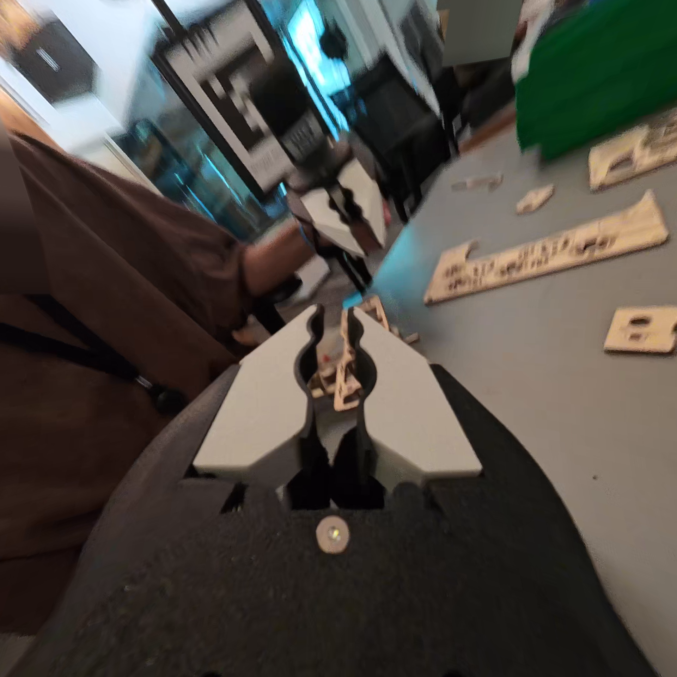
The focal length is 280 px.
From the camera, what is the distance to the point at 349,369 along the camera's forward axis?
211 millimetres

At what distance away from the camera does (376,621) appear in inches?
1.59

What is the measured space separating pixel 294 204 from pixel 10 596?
1.414ft

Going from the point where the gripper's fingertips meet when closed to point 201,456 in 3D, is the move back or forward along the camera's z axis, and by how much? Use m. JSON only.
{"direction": "back", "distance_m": 0.086}

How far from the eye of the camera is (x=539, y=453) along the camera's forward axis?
136mm

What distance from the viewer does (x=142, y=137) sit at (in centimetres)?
356.2

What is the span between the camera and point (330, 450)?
223 mm

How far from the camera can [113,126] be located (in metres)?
3.011

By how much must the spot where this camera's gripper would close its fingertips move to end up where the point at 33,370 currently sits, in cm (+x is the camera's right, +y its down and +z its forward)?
(-29.9, 4.7, 12.7)

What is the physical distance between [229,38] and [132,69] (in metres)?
3.211

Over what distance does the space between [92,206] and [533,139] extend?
0.570 metres

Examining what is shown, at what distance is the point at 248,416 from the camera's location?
7.7cm

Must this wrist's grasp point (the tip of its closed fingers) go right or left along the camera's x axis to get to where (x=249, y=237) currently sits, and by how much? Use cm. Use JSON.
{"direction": "left", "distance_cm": 133.0}

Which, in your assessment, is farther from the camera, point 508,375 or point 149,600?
point 508,375

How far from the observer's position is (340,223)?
0.807 feet

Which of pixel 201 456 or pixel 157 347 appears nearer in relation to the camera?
pixel 201 456

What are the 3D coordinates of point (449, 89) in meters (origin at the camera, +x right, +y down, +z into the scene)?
(0.614, -1.380, 1.574)

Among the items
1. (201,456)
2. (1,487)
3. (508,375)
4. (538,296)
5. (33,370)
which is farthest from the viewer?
(33,370)

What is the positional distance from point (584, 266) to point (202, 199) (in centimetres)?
493.7

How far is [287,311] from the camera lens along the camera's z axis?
2968 millimetres

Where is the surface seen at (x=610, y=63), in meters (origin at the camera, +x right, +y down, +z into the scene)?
(0.263, -0.266, 0.274)

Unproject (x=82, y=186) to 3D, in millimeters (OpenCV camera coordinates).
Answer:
(-344, -205, 382)

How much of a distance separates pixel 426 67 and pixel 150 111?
3422 millimetres

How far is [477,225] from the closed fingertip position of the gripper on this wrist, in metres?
0.289

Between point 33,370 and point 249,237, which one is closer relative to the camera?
point 33,370

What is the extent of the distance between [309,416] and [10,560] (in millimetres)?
362

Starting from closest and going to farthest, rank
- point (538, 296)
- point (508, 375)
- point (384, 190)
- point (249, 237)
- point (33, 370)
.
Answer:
1. point (508, 375)
2. point (538, 296)
3. point (33, 370)
4. point (384, 190)
5. point (249, 237)
